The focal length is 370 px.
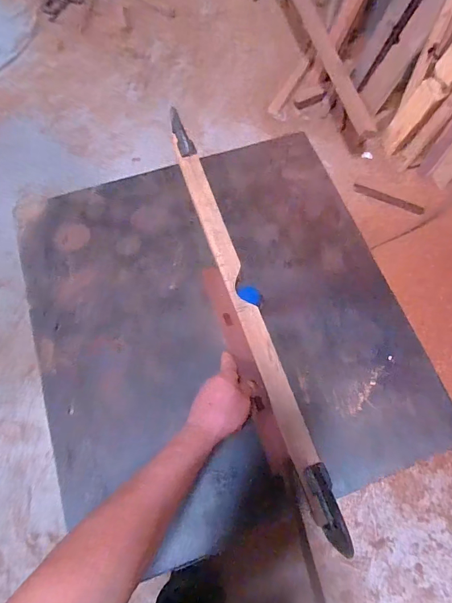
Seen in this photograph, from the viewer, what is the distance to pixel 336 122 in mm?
1817

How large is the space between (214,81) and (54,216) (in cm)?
168.2

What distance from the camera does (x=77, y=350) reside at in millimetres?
593

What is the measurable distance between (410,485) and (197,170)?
1.144 meters

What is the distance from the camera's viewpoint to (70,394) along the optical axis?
0.564m

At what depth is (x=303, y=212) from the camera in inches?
26.60

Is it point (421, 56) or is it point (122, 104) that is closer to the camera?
point (421, 56)

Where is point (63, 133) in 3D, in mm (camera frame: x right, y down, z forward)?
(-749, -780, 1938)

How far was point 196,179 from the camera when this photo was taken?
66.3 centimetres

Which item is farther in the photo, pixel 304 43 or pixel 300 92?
pixel 304 43

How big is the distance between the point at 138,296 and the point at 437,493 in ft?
3.784

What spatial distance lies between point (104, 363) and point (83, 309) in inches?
3.96

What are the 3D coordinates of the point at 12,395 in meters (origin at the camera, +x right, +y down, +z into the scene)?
(-0.715, 0.328, 1.325)

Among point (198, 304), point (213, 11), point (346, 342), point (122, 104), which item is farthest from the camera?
point (213, 11)

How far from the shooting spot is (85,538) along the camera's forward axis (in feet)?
1.069

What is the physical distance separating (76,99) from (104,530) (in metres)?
2.197

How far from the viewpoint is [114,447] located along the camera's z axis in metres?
0.536

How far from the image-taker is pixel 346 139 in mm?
1748

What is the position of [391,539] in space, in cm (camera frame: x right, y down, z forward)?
(52.8, 75.6, 105.8)

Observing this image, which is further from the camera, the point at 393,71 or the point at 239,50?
the point at 239,50

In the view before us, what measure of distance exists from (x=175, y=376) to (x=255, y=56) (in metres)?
2.132

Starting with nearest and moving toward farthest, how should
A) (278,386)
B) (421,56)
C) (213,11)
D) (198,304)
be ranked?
1. (278,386)
2. (198,304)
3. (421,56)
4. (213,11)

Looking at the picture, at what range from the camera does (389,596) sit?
99.2 centimetres
